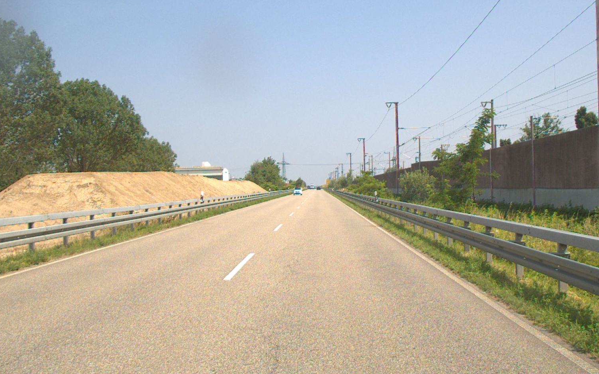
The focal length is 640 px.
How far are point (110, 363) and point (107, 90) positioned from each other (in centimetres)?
5939

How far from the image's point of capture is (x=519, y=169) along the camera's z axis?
3228cm

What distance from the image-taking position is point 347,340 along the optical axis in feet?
21.2

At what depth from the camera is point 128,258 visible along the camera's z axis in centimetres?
1412

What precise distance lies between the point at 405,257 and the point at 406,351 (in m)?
8.23

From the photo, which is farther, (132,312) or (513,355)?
(132,312)

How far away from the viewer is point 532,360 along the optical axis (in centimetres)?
566

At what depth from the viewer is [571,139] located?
25.5 meters

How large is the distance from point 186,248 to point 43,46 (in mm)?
29067

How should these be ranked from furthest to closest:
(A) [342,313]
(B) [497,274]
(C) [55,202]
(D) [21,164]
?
(D) [21,164] > (C) [55,202] > (B) [497,274] > (A) [342,313]

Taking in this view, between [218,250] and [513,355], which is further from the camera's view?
[218,250]

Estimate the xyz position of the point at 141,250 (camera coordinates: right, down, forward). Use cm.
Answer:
(-383, 146, 1577)

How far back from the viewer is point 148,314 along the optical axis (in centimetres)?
787

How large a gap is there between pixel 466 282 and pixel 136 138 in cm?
5834

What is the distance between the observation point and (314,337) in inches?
260

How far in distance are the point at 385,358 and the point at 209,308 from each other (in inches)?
117

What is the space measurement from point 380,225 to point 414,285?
15535 millimetres

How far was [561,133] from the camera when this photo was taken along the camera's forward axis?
2653 cm

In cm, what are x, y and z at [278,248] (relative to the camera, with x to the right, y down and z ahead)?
(-51, 145, 1598)

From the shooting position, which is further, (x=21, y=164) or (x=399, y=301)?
(x=21, y=164)

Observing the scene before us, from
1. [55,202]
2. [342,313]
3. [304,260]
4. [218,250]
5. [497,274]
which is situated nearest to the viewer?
[342,313]

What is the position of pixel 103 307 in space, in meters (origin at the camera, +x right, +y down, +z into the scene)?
(-2.47, 1.46, 8.26)

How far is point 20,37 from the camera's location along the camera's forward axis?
37.9 metres
